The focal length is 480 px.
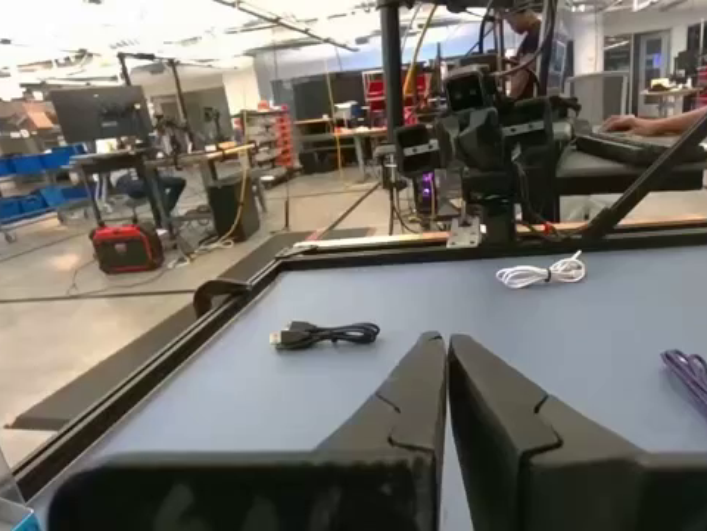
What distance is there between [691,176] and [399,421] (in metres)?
0.854

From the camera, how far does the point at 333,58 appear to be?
4.759 m

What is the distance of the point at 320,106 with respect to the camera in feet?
15.964

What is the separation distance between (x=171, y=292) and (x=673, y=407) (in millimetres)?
3066

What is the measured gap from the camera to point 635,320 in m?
0.423

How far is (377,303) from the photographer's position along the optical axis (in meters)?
0.560

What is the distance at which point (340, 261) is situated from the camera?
0.723 m

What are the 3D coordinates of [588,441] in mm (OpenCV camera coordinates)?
(30, 22, 57)

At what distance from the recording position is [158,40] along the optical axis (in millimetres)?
4810

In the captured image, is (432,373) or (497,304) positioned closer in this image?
(432,373)

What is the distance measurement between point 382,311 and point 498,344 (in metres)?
0.146

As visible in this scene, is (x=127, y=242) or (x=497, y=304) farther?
(x=127, y=242)

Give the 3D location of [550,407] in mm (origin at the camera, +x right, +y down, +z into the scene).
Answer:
(29, 21, 68)

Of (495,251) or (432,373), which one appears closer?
(432,373)

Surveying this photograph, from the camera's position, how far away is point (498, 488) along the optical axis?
0.220ft

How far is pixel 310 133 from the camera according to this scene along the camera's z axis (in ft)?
16.092

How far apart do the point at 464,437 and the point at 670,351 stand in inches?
14.44
